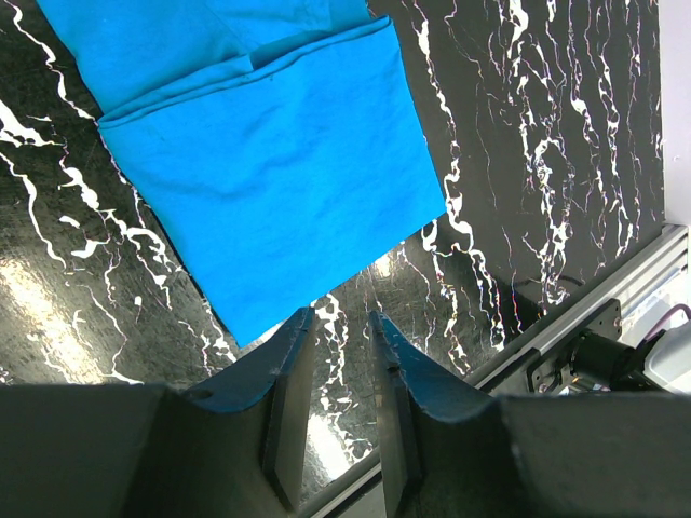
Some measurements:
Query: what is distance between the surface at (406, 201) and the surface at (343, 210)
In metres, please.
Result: Somewhere around 0.062 m.
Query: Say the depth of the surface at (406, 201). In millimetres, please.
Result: The surface at (406, 201) sits about 374 mm away.
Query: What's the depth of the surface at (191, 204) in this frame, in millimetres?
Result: Depth: 291 mm.
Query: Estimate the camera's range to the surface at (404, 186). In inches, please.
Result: 14.6 in, roughly.
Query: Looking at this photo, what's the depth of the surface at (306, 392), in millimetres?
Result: Maybe 124 mm.
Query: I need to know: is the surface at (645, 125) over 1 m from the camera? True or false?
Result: False
